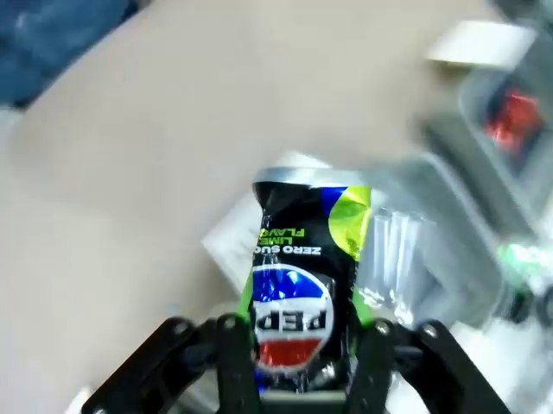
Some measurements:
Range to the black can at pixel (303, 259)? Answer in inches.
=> 4.7 inches or so.
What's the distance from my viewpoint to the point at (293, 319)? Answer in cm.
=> I'd estimate 11.6 centimeters.
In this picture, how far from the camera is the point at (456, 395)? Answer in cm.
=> I'd say 7.1 centimeters.
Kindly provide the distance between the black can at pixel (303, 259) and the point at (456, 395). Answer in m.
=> roughly 0.075 meters
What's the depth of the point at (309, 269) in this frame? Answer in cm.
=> It's roughly 11.9 centimeters from the lens.
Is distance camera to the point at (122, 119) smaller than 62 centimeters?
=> yes
